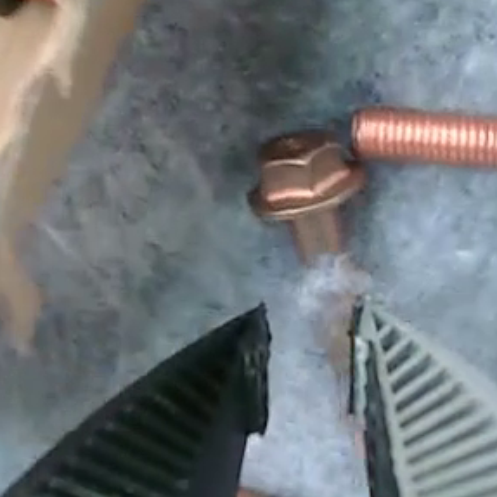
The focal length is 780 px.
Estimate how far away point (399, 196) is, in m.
0.144
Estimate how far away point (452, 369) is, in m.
0.112
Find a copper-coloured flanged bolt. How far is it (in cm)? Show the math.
Pixel: (307, 174)
Endpoints: (264, 143), (340, 222)
Apparent size = √((340 − 264)² + (222 − 143)²) = 110 px
Real size ≈ 1.9 cm
Depth = focal length × real size / apparent size = 780 × 1.9 / 110 = 13.5 cm
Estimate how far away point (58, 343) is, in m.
0.160
